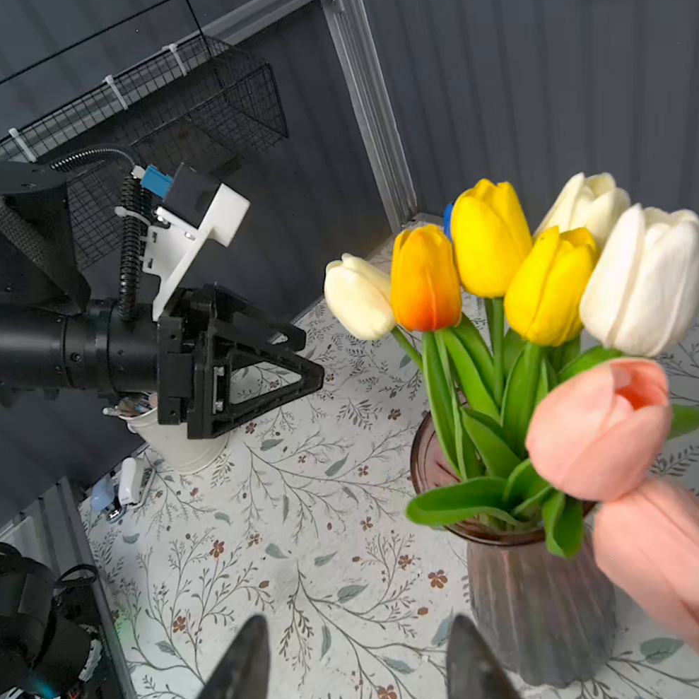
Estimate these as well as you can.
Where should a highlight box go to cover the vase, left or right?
Right
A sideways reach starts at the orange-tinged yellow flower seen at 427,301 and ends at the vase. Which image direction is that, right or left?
Right
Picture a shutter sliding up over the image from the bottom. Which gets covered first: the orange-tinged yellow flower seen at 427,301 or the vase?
The vase
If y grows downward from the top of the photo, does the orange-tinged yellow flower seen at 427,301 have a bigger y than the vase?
No
